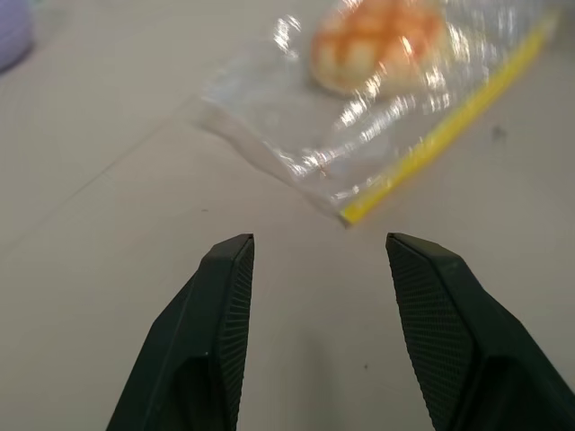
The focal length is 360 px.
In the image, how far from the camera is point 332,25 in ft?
0.786

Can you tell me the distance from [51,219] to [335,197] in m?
0.157

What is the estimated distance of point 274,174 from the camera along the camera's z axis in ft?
0.598

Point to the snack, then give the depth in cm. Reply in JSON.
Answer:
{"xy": [377, 46], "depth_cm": 21.7}

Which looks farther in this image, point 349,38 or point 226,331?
point 349,38

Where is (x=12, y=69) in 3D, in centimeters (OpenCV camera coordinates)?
(-24.5, -13.2, 30.6)

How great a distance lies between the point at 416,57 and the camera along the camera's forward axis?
208 millimetres

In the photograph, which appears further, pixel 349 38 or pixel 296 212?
pixel 349 38

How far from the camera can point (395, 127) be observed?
18.6 centimetres

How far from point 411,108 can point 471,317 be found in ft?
0.505

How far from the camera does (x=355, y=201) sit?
16.4 centimetres

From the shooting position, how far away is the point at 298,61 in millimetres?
228

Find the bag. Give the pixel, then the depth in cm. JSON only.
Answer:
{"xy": [377, 117], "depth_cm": 19.2}

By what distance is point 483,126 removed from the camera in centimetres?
17.5

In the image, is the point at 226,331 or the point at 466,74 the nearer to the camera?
the point at 226,331

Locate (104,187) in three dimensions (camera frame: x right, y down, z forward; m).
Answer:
(-0.106, -0.018, 0.201)

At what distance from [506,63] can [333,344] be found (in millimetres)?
187

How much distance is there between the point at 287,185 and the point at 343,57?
0.100 m

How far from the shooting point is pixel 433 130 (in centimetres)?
18.0
